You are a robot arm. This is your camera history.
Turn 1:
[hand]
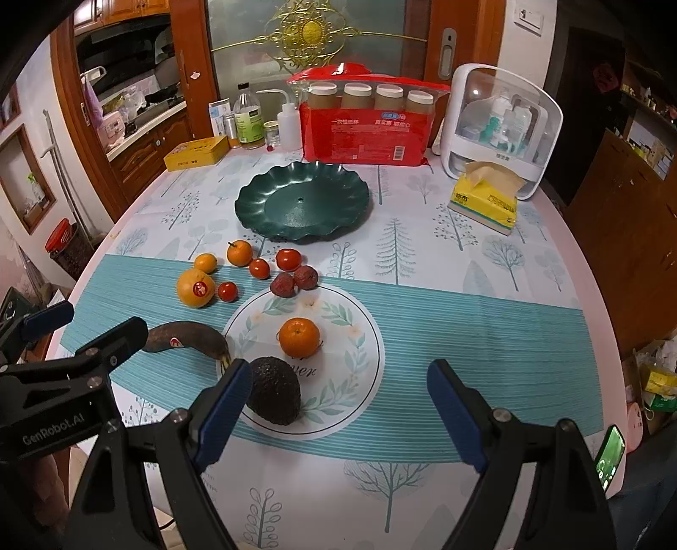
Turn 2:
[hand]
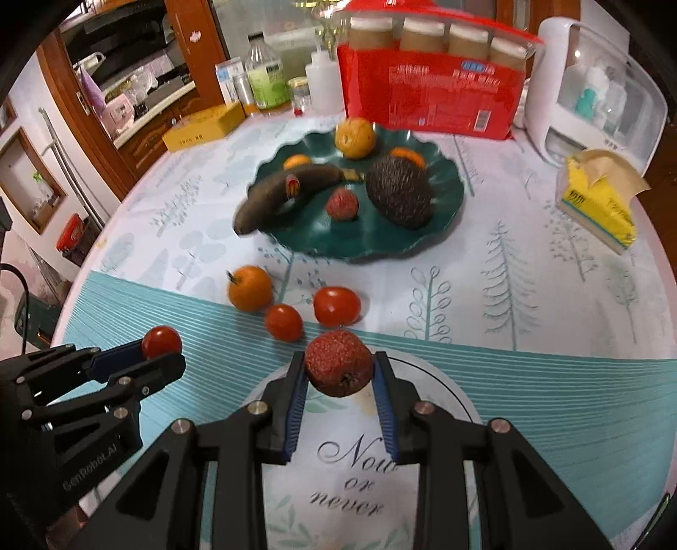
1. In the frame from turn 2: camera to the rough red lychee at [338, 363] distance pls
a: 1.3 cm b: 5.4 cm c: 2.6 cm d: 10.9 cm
d: 10.9 cm
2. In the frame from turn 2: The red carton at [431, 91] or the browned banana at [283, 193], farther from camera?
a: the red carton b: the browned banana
a: the red carton
